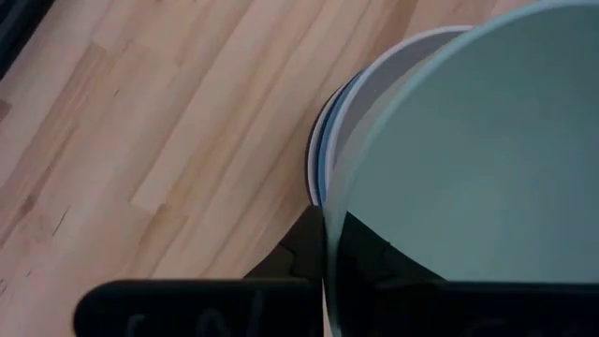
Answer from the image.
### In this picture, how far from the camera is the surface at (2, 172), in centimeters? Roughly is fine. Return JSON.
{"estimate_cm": 24}

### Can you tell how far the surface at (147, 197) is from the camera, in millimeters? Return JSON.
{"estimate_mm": 262}

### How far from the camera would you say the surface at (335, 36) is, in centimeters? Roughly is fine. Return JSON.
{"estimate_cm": 29}

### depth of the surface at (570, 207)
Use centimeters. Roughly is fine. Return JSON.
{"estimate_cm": 13}

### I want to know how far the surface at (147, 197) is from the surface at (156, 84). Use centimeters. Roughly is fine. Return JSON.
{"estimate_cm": 10}

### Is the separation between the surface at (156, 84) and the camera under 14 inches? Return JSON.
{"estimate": true}

